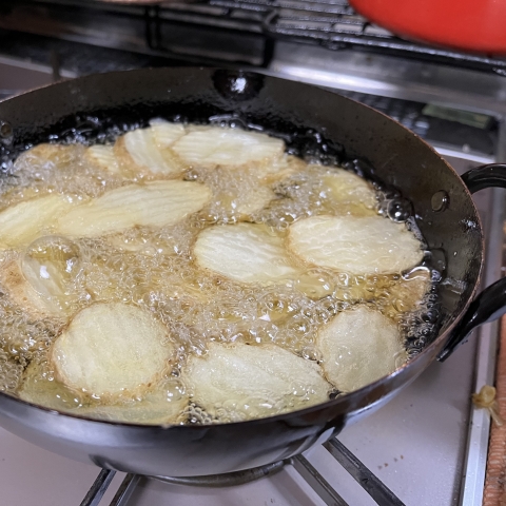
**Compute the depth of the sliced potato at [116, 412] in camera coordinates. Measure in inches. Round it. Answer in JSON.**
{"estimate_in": 10}

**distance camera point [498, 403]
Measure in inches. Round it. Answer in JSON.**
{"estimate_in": 12}

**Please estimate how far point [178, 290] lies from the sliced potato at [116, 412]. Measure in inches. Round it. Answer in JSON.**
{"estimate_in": 3}

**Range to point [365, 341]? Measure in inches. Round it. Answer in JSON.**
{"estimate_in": 11}

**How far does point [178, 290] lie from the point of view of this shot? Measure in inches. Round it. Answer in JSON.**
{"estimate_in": 12}

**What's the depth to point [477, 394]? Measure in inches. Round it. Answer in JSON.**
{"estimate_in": 12}

